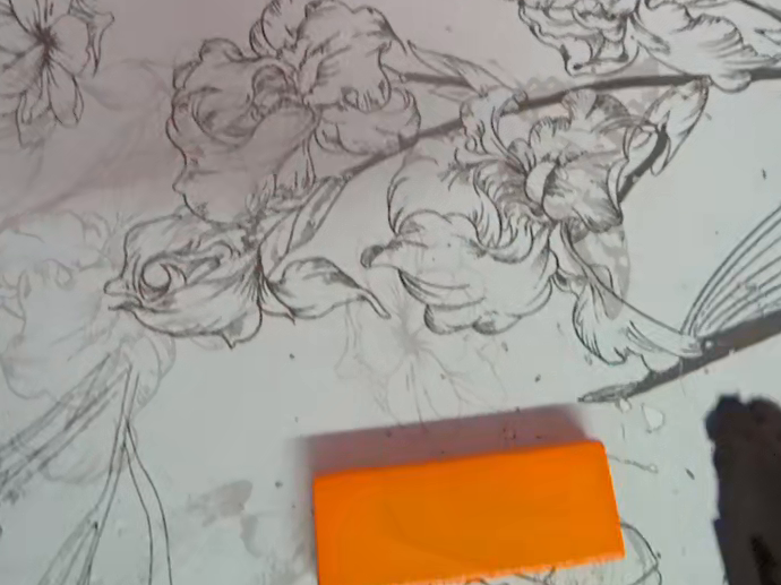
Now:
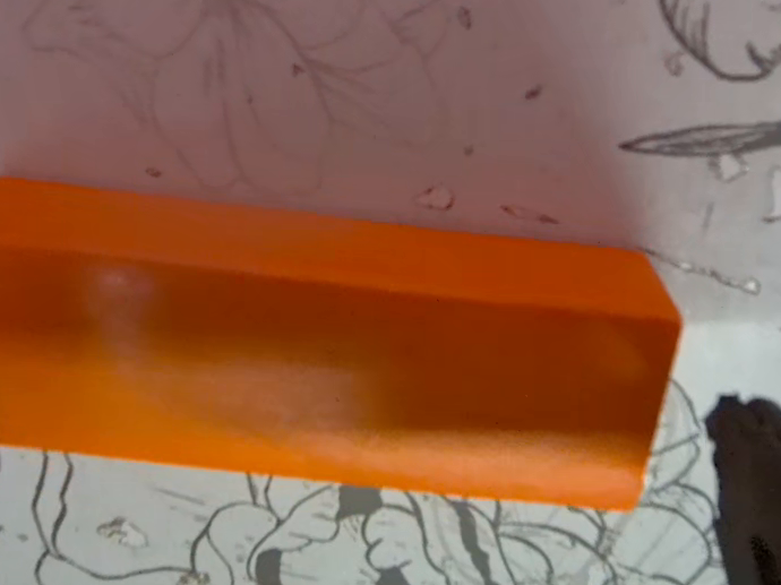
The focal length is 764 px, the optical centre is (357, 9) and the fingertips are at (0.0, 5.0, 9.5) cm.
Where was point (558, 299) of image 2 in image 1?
[566, 461]
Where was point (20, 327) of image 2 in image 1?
[338, 511]
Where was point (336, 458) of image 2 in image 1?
[489, 557]
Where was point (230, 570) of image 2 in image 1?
out of view
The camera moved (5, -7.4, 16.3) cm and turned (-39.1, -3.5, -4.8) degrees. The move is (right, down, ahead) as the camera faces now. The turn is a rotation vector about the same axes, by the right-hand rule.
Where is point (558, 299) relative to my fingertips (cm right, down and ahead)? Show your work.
Match in image 1: (566, 461)
Lens distortion: small, but non-square pixels can throw off triangulation
Depth ≈ 9.6 cm
Right of the camera ≈ 2.5 cm
Down from the camera ≈ 3.4 cm
From the fingertips = (right, down, depth) - fingertips = (2.5, 3.4, 9.6) - (0.0, 5.0, 9.5) = (2.5, -1.6, 0.1) cm
Between the fingers? maybe
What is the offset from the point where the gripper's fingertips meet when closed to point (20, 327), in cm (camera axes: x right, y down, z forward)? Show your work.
Match in image 1: (338, 511)
Lens distortion: small, but non-square pixels can throw off triangulation
Depth ≈ 9.4 cm
Right of the camera ≈ -4.2 cm
Down from the camera ≈ 3.7 cm
From the fingertips = (right, down, depth) - fingertips = (-4.2, 3.7, 9.4) - (0.0, 5.0, 9.5) = (-4.2, -1.3, -0.1) cm
Between the fingers? maybe
